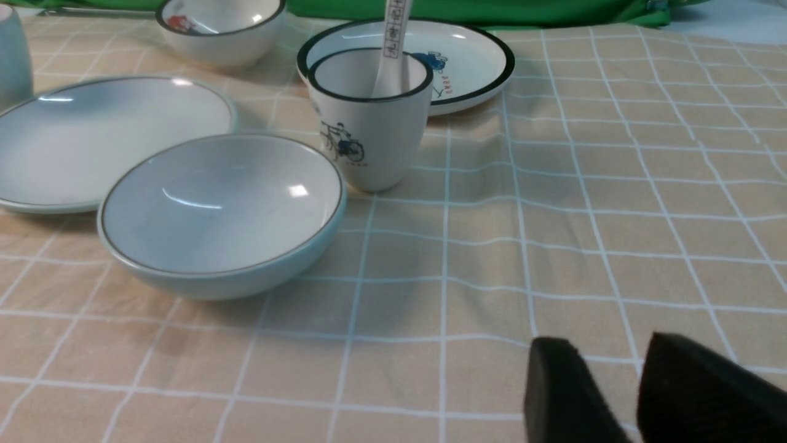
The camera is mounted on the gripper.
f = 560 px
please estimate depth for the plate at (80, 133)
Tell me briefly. Approximately 42 cm.
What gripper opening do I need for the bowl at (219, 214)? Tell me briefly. Maybe 12 cm.
